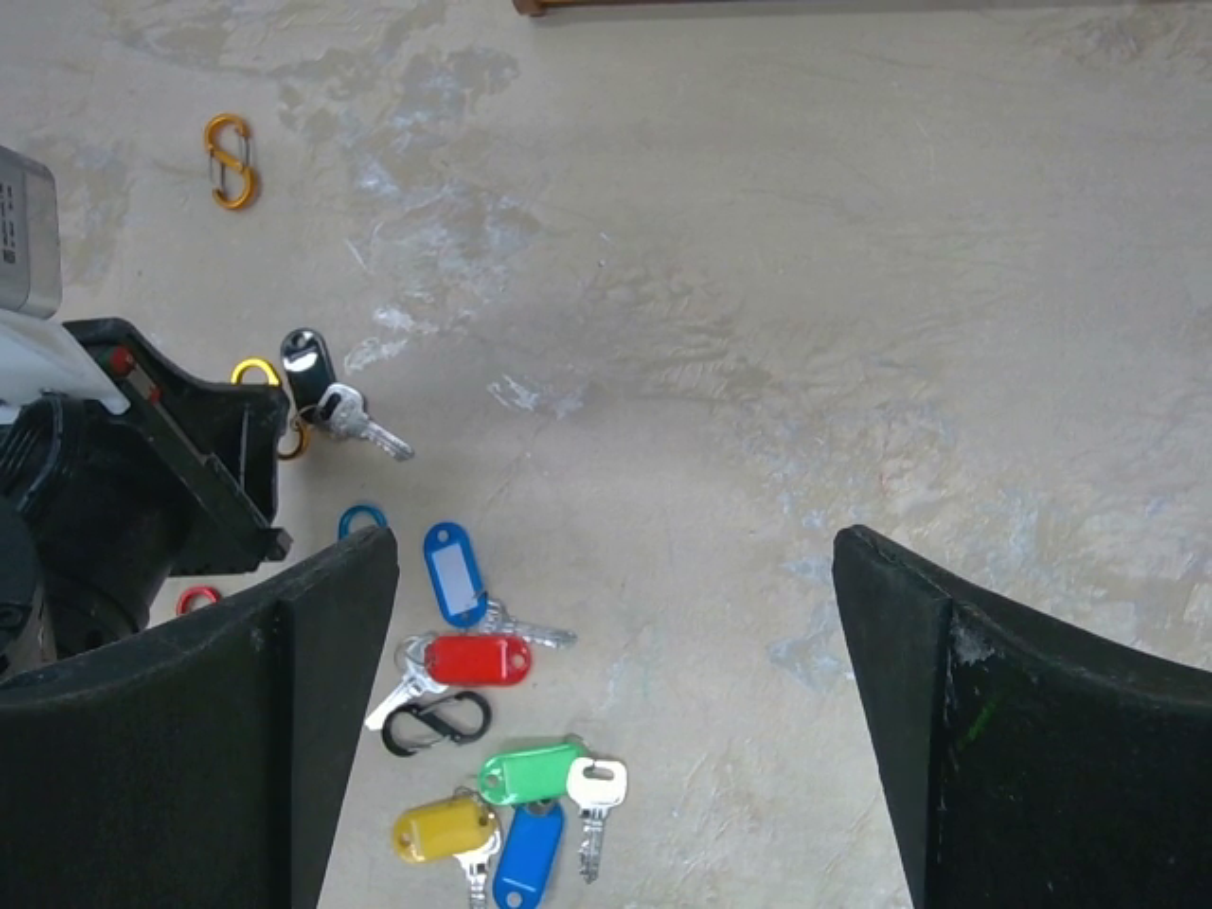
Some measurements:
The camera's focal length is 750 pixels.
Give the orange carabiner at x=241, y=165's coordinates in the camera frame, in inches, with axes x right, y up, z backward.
(-7.5, 6.0, -14.7)
